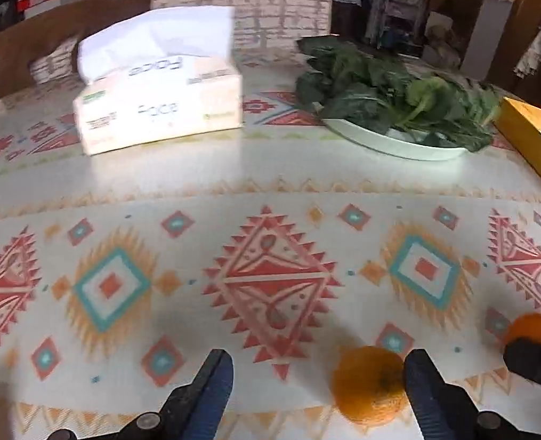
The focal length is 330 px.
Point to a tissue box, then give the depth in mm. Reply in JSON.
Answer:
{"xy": [160, 107], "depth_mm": 238}

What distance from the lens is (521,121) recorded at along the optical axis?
0.958 ft

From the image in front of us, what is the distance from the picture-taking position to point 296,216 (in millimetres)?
203

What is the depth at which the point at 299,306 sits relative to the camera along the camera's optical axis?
0.16m

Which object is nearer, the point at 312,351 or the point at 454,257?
the point at 312,351

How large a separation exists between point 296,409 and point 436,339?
0.08m

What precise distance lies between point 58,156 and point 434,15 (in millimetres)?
3797

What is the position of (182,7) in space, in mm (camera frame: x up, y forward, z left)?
(180, 228, 80)

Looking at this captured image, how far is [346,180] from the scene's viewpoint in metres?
0.23

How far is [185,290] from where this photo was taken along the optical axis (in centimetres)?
16.3

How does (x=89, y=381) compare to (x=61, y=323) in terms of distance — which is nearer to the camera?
(x=89, y=381)

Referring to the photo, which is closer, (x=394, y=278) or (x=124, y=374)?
(x=124, y=374)

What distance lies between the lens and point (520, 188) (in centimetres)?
25.0

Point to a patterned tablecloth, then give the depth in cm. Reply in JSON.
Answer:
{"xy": [267, 187], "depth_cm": 22.2}

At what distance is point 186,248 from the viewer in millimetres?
183

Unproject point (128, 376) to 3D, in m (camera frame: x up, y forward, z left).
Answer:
(-0.068, 0.129, 0.068)

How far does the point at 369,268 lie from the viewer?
0.576ft

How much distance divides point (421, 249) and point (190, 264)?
0.14 meters
